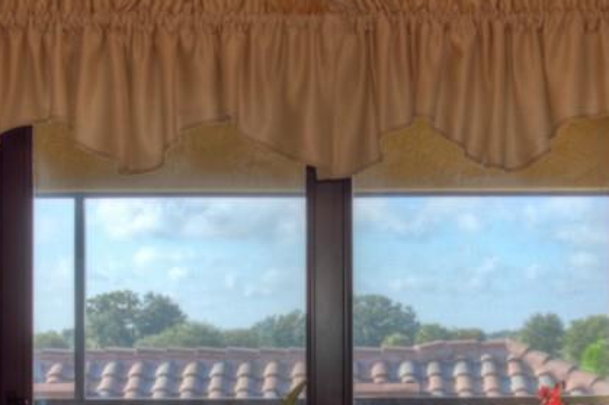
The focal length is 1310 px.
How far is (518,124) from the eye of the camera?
3773 mm

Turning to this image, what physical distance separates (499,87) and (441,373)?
0.86 metres

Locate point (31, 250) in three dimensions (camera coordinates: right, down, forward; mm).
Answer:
(-808, 142, 3879)

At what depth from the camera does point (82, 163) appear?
393 cm

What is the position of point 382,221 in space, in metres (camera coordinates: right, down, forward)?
(0.23, 0.06, 3.92)

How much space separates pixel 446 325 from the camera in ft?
12.8

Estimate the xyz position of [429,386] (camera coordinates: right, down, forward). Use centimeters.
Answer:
(37, 55, 390)

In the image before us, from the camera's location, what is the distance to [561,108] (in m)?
3.75

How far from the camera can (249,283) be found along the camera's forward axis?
154 inches

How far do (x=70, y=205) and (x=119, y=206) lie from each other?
146 millimetres

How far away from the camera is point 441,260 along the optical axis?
3.91 metres

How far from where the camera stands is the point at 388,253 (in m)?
3.91

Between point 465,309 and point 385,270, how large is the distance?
0.87 ft

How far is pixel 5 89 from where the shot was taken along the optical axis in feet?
12.4

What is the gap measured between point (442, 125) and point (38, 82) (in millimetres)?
1158

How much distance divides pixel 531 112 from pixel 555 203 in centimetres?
32

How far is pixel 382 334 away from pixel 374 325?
4 cm

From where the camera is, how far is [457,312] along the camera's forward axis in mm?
3896
